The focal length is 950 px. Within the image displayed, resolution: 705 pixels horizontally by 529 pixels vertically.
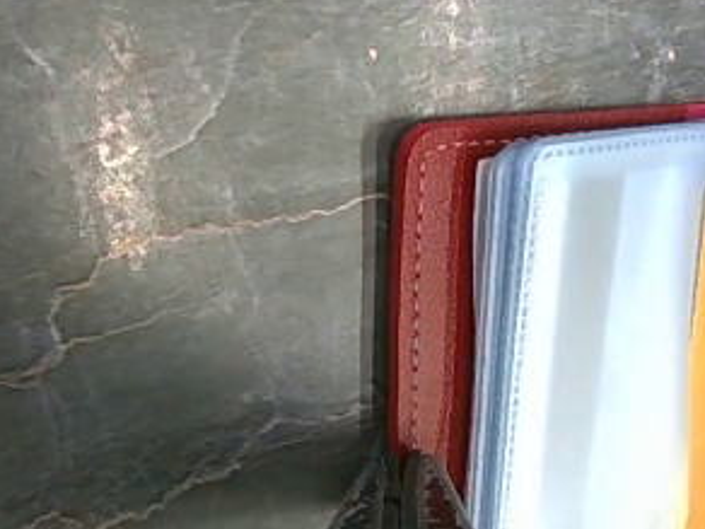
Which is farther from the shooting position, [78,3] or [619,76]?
[619,76]

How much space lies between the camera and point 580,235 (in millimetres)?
146

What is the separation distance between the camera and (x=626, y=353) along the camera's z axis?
158mm

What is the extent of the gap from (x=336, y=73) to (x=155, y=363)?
0.045 m

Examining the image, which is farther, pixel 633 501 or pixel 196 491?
pixel 633 501

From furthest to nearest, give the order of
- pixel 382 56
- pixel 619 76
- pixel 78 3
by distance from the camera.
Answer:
pixel 619 76 → pixel 382 56 → pixel 78 3

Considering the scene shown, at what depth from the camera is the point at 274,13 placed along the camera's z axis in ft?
0.400

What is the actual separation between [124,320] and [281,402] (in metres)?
0.027

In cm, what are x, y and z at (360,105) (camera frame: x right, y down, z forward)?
(0.1, -2.1, 13.1)

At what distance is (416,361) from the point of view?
145 mm

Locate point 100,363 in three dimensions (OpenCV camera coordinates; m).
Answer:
(-0.032, 0.013, 0.121)

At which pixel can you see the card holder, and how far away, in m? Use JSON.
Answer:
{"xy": [435, 259], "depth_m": 0.142}

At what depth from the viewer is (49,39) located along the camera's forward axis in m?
0.109

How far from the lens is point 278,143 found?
0.127m

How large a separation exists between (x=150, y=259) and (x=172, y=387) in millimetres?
18

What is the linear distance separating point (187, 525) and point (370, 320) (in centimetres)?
4.0

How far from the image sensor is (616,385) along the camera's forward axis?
15.9 centimetres

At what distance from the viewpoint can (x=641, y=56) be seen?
0.155 metres
